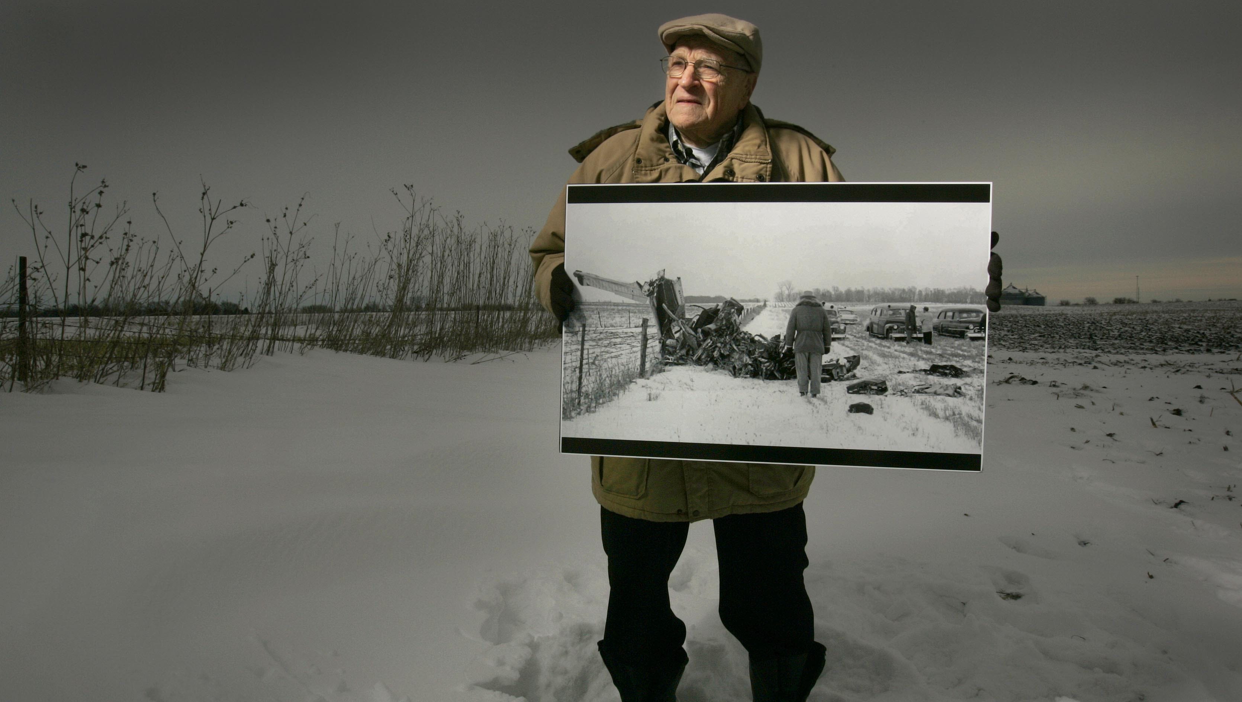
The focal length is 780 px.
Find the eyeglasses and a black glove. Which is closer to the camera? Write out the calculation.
Eyeglasses: pixel (700, 67), depth: about 143.4 cm
Black glove: pixel (994, 278), depth: about 129.3 cm
Depths: 129.3 < 143.4
Closer to the camera: black glove
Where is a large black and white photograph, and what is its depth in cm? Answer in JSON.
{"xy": [778, 322], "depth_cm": 137.2}
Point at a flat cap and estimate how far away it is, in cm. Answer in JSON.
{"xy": [718, 35], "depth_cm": 139.4}
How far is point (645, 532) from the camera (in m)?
1.511
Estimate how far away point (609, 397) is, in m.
1.397
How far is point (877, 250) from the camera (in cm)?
133.3
